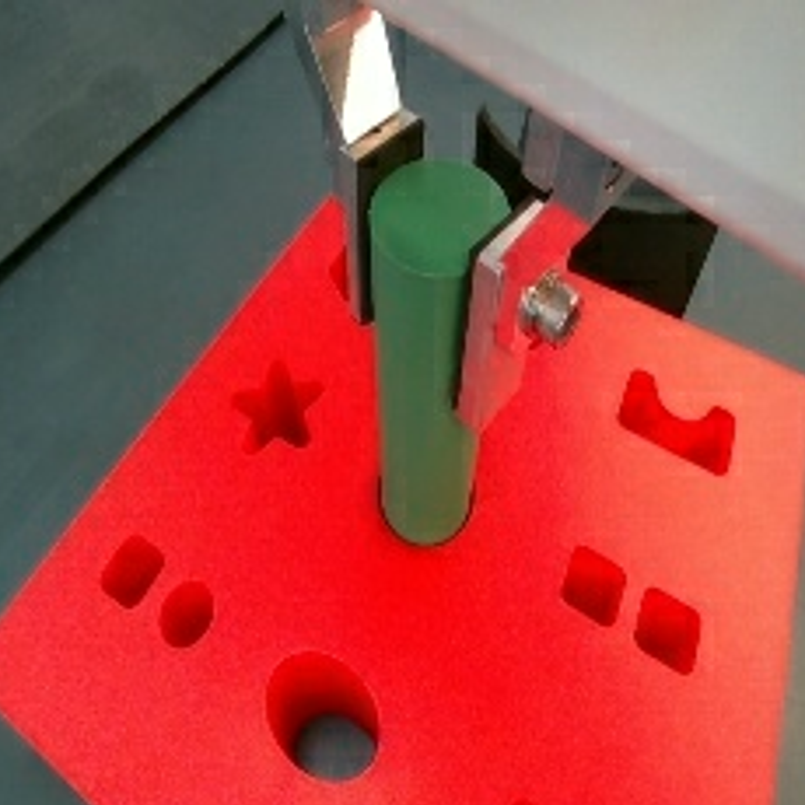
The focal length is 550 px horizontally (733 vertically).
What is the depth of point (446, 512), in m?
0.18
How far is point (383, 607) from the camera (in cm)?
17.9
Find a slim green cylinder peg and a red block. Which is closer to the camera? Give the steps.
Slim green cylinder peg: pixel (425, 222), depth: about 12.4 cm
Red block: pixel (589, 680), depth: about 16.7 cm
Compare the depths: 12.4 < 16.7
Closer: slim green cylinder peg
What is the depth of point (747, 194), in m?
0.06
